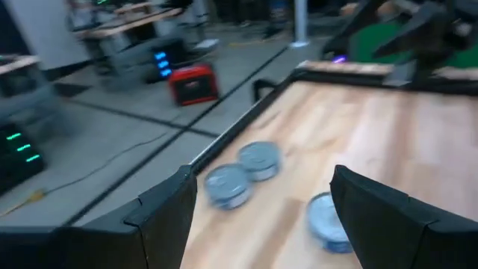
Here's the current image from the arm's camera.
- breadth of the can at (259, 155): 7.7 centimetres
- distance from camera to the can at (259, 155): 50.1 centimetres
